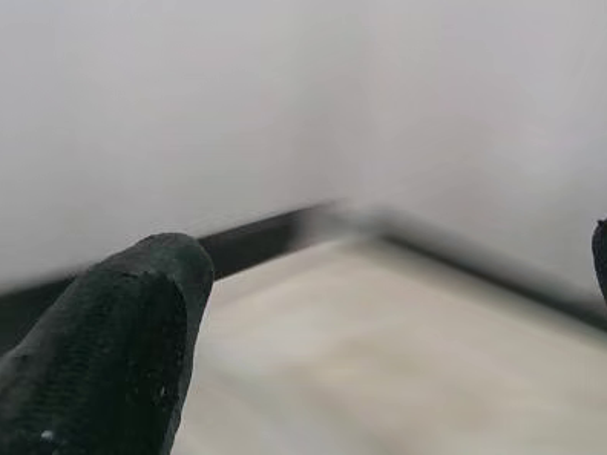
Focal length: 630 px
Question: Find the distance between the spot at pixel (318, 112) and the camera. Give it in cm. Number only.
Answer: 90.4

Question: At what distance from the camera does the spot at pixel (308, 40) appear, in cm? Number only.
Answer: 85.3

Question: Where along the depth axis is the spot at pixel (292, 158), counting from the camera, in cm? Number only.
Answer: 90.1

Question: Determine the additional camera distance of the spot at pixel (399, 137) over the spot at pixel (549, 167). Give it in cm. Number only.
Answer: 12.6

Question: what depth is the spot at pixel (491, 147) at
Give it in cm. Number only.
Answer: 83.9

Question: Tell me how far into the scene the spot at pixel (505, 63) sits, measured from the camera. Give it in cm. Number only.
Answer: 79.1

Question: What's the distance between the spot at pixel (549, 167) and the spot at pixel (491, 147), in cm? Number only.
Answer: 8.3

